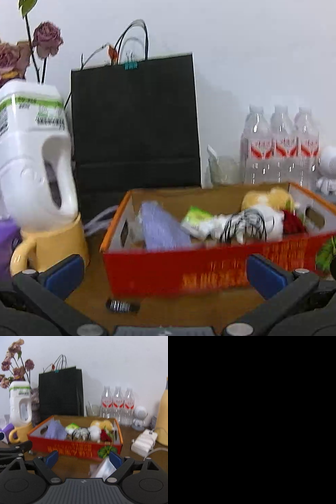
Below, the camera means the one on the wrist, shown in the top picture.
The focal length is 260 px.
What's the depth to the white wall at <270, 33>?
53 centimeters
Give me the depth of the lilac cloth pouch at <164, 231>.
36 centimeters
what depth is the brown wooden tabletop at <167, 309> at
26 centimeters
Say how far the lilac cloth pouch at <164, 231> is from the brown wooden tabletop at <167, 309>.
12 centimeters
